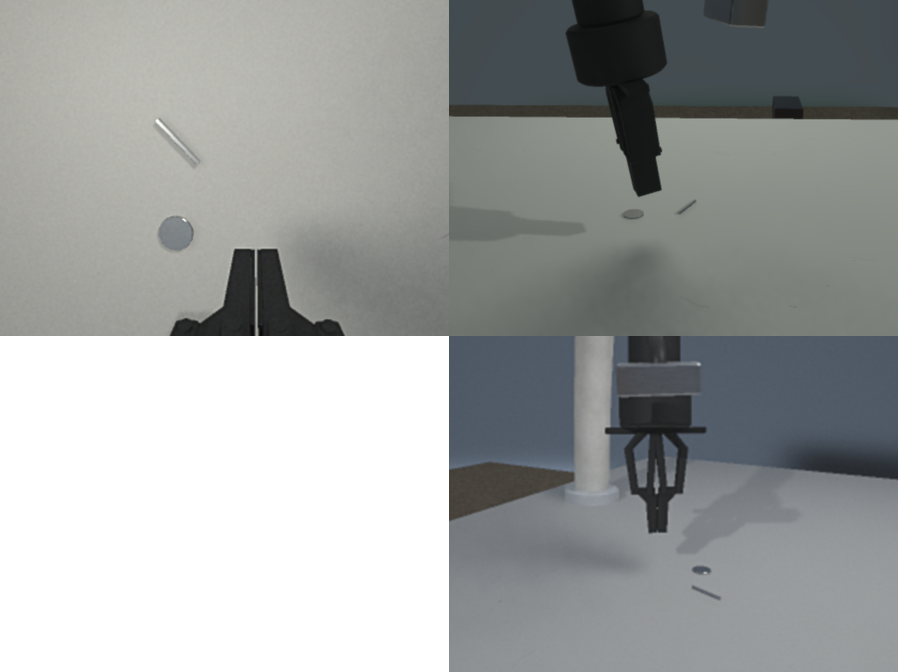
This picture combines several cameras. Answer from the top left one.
Input: Forward gap along the approach axis between gripper tips and the driver bit in centimetres? Just the number.
Output: 5.2
Input: Would moving the gripper 2.1 centimeters in its pointing direction leave it still before the coin? True or false?
Output: true
Input: Lateral offset, tool tip to the coin in centimetres? Just the number. Count left as positive.
Output: 4.7
Input: Is the arm lined up on the driver bit, give or take 4.2 centimeters? True or false?
Output: false
